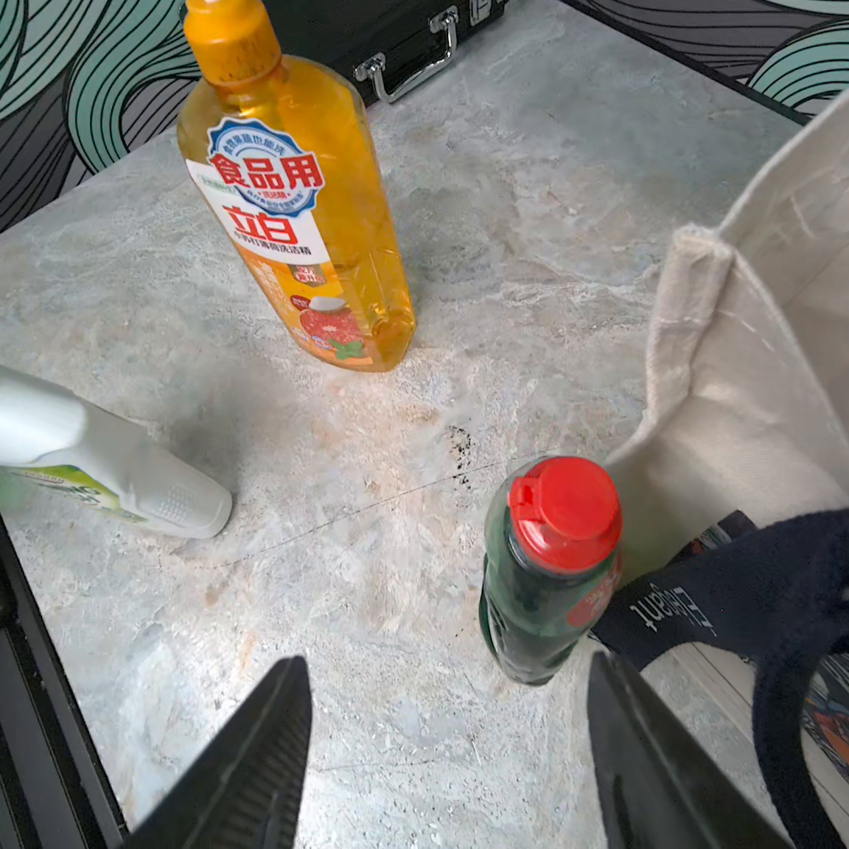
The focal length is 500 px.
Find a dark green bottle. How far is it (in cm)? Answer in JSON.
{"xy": [556, 512], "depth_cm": 13.2}
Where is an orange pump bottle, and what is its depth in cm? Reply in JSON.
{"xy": [271, 128], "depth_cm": 21.0}
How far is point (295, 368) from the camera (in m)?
0.397
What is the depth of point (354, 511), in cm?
34.6
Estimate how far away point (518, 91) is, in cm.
51.7
